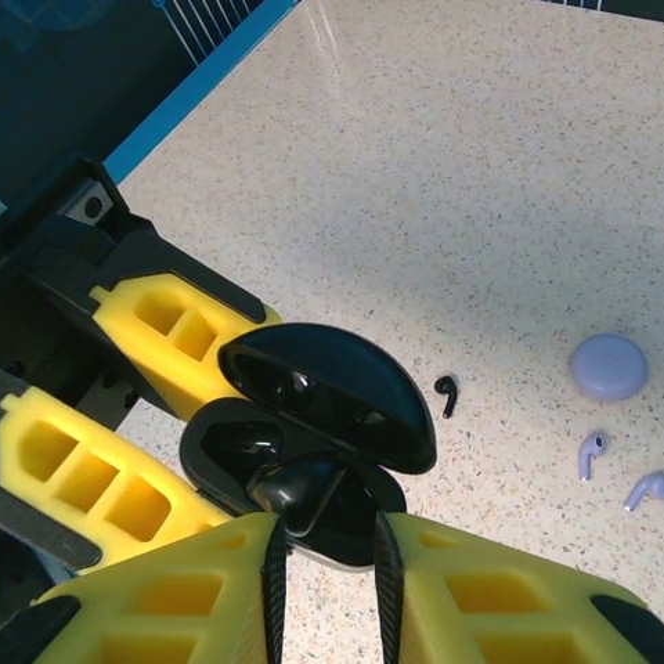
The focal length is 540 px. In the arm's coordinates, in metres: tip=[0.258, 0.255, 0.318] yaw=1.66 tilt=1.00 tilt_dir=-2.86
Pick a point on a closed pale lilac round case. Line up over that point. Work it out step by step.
Closed pale lilac round case: at (607, 367)
Going straight down, the gripper lands at: (349, 549)
Offset right in the image ≈ 0.117 m
Offset up in the image ≈ 0.150 m
Image right, in the arm's axes = (cos(yaw), sin(yaw)) = (cos(1.66), sin(1.66)) = (-0.089, 0.996)
Image up, in the arm's axes = (-sin(yaw), cos(yaw)) = (-0.996, -0.089)
Move = offset right × image right + offset up × image up = 0.117 × (-0.089, 0.996) + 0.150 × (-0.996, -0.089) = (-0.160, 0.103) m
Goal = tip + move = (0.258, 0.255) + (-0.160, 0.103) = (0.098, 0.358) m
Distance to move = √((-0.160)² + 0.103²) = 0.190 m
Lined up before the move (within 0.02 m)? 0.190 ≥ 0.02, so no
